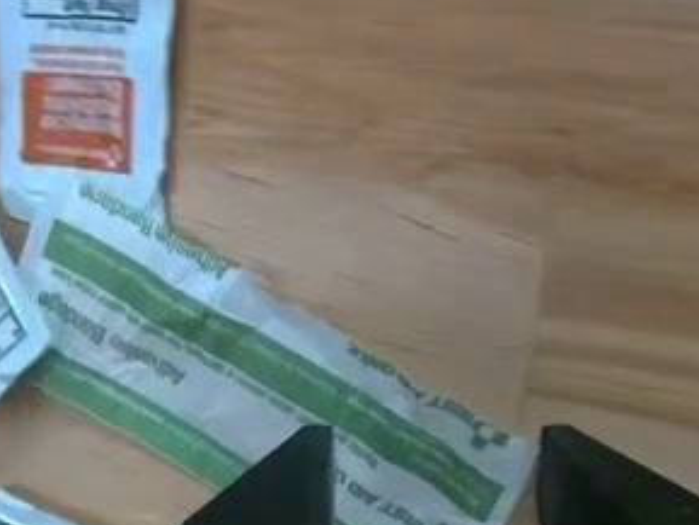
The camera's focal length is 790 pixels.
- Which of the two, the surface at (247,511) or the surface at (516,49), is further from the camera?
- the surface at (516,49)
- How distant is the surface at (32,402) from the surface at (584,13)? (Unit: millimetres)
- 96 millimeters
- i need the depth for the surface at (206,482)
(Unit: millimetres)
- 112 millimeters
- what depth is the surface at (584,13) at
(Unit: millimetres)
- 93 millimeters
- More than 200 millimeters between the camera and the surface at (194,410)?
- no
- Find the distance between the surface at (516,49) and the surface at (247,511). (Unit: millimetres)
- 62 millimeters
